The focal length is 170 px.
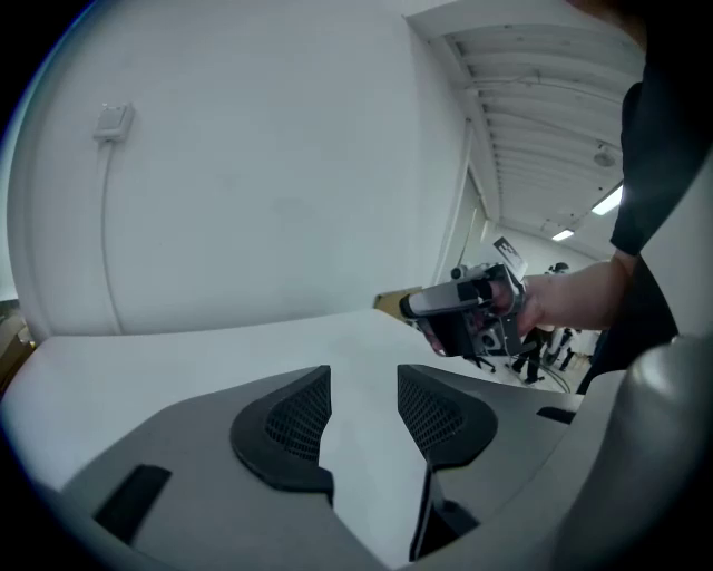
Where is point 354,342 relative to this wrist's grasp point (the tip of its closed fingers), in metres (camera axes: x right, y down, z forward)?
(-0.020, 0.109, 0.348)

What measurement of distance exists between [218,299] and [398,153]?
36.98 inches

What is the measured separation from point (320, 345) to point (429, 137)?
1238 millimetres

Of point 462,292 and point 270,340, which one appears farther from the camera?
point 270,340

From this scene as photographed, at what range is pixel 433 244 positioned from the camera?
4.383ft

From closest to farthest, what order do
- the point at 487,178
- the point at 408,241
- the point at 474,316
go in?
the point at 474,316 → the point at 408,241 → the point at 487,178

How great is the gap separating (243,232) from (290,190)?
18.5 centimetres

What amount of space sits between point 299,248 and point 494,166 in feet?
10.138

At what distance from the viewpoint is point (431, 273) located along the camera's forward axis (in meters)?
1.534

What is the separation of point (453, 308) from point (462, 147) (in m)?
1.902

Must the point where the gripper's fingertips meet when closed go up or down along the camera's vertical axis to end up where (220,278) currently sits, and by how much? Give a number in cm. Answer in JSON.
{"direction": "up", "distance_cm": 7.3}

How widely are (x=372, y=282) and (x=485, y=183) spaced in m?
2.954

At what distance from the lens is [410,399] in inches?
3.18

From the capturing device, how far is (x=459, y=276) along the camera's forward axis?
0.222 meters

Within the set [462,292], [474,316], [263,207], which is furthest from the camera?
[263,207]

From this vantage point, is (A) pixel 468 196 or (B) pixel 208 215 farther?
(A) pixel 468 196

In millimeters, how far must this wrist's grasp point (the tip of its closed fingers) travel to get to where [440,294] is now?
100

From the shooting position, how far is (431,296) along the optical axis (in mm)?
164

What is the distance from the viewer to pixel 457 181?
1.295m

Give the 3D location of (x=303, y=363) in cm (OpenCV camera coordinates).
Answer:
(-12.5, 17.5, 34.9)

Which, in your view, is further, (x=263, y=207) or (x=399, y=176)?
(x=399, y=176)

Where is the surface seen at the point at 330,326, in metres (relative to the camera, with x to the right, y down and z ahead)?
(-0.091, 0.131, 0.521)

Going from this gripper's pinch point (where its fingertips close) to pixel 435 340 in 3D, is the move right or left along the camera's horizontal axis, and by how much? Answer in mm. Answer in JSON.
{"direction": "right", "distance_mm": 84}

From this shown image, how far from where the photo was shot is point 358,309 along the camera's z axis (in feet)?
2.931

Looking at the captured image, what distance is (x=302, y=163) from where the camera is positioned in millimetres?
433

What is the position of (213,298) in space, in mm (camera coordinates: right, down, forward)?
(-417, 38, 394)

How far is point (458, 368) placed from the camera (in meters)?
0.401
